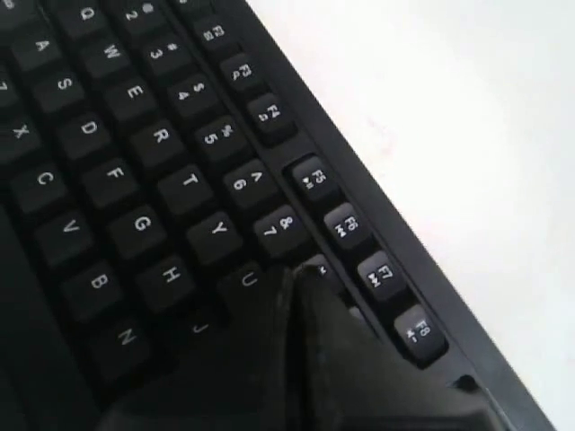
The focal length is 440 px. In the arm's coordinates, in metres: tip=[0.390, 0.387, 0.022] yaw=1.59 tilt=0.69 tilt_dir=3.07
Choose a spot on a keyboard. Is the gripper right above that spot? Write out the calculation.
Keyboard: pixel (176, 166)
Going straight down, the gripper lands at: (287, 324)
Gap right in the picture ≈ -0.038 m
Gap up in the picture ≈ 0.050 m
Picture right, in the arm's axes = (cos(yaw), sin(yaw)) = (cos(1.59), sin(1.59)) = (-0.019, 1.000)
Picture up, in the arm's axes = (-sin(yaw), cos(yaw)) = (-1.000, -0.019)
Move = gap right × picture right + gap up × picture up = -0.038 × (-0.019, 1.000) + 0.050 × (-1.000, -0.019) = (-0.049, -0.039) m
New position = tip + move = (0.390, 0.387) + (-0.049, -0.039) = (0.341, 0.348) m
Length of the move = √((-0.049)² + (-0.039)²) = 0.063 m
Lined up (within 0.02 m)? 0.063 ≥ 0.02, so no
